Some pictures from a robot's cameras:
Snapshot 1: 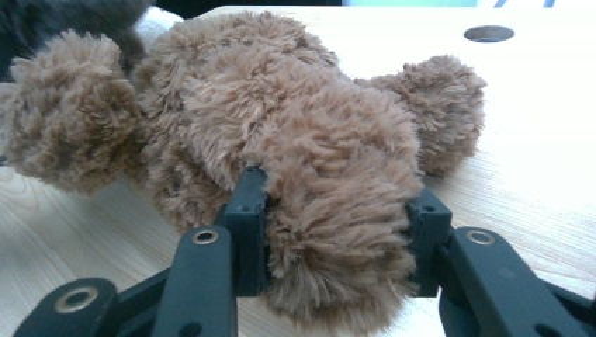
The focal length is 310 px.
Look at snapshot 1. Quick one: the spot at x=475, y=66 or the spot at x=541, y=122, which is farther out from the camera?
the spot at x=475, y=66
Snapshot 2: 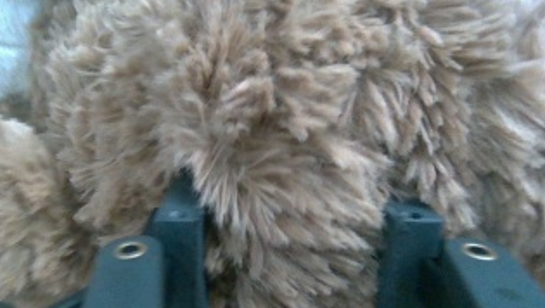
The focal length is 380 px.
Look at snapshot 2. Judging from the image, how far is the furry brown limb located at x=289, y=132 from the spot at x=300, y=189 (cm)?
around 1.1 cm
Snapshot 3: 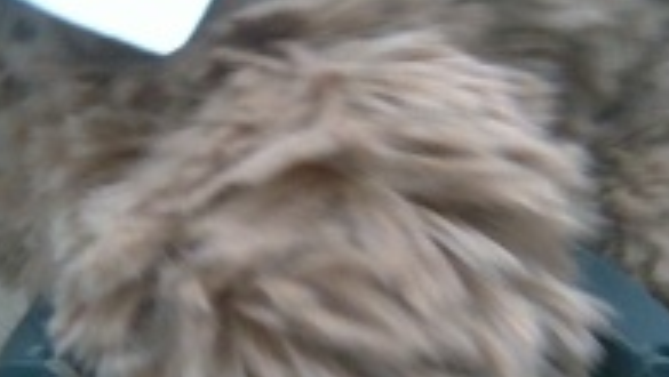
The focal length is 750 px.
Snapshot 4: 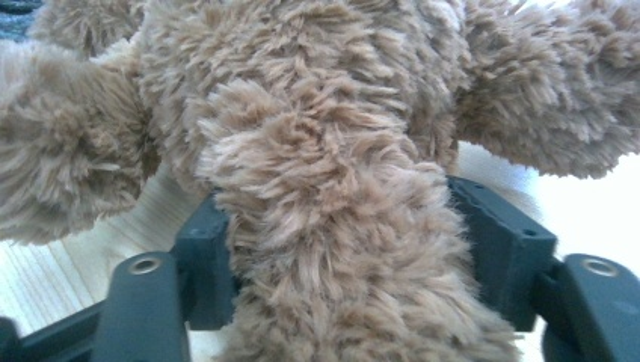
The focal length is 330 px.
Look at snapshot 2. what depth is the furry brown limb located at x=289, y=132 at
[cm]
around 7.4 cm
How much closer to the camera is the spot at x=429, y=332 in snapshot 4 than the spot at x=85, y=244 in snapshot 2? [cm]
2.8 cm
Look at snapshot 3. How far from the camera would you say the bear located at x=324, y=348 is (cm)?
around 7.1 cm
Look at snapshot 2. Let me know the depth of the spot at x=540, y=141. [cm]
around 7.9 cm
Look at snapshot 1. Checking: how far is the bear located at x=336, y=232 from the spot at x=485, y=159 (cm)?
around 18.0 cm
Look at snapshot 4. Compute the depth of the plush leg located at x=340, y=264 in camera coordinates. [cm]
around 7.0 cm
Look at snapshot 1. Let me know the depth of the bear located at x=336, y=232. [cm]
around 7.5 cm
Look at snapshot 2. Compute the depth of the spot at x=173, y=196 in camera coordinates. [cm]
around 7.5 cm
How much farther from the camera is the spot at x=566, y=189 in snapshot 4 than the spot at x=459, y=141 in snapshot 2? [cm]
10.0 cm
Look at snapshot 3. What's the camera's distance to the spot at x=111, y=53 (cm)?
around 8.5 cm
